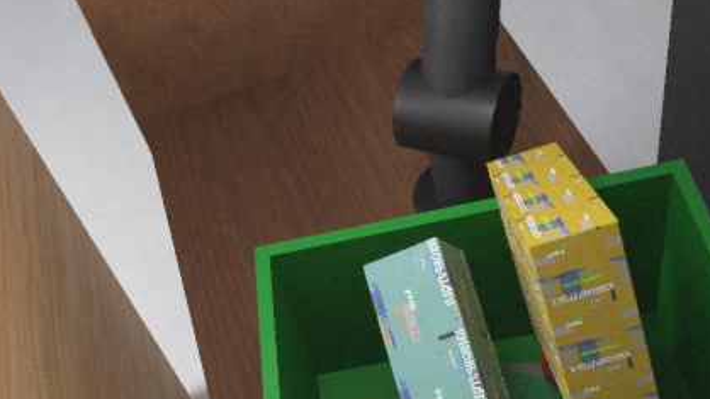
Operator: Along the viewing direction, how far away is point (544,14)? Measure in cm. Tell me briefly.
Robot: Around 251.0 cm.
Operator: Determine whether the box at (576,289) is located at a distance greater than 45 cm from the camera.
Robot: Yes
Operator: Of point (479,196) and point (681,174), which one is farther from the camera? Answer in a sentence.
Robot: My answer is point (479,196).
